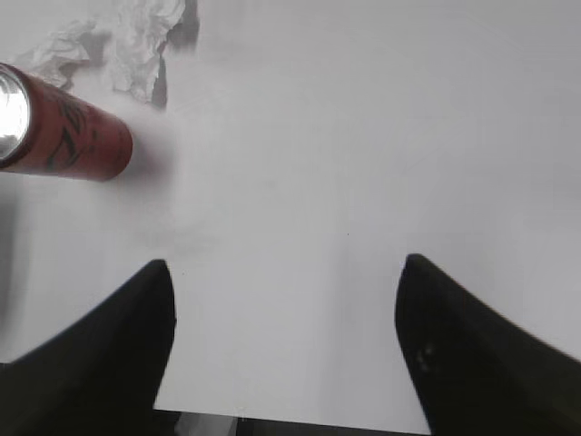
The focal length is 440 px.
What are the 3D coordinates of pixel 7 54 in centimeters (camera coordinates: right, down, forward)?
(-23.2, -11.9, 36.5)

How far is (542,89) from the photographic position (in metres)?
0.370

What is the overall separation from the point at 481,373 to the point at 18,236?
38.2cm

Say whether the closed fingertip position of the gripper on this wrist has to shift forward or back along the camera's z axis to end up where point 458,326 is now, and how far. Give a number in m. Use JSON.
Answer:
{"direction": "back", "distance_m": 0.036}

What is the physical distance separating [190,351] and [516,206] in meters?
0.290

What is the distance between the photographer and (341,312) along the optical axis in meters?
0.363

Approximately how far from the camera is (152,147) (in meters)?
0.365

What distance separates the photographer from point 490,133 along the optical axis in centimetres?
36.9

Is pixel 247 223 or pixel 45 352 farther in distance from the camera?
pixel 247 223

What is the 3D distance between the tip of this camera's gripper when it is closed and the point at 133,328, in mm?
42

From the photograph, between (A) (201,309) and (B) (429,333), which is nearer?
(B) (429,333)

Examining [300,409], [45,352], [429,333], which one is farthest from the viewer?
[300,409]

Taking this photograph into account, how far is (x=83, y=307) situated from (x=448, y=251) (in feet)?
0.980

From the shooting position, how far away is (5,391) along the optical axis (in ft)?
0.214

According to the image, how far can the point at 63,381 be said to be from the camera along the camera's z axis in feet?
0.223

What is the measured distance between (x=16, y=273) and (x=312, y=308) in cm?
24.0

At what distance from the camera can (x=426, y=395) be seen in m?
0.103

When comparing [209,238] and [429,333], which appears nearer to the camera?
[429,333]

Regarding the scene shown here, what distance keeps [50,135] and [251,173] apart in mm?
158

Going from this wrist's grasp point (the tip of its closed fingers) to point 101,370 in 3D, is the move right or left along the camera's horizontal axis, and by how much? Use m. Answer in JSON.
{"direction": "left", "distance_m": 0.032}

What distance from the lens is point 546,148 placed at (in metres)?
0.369

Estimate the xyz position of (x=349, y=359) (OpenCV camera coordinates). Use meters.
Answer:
(0.046, 0.128, 0.361)

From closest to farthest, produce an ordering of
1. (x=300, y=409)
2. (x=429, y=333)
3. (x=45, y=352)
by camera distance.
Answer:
(x=45, y=352)
(x=429, y=333)
(x=300, y=409)

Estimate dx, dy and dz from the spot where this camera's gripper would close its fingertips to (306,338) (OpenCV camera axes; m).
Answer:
(0.012, 0.086, 0.241)

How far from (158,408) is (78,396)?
32.7 cm

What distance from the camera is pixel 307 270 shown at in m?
0.364

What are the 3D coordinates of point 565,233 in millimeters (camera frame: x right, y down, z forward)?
(223, 27, 367)
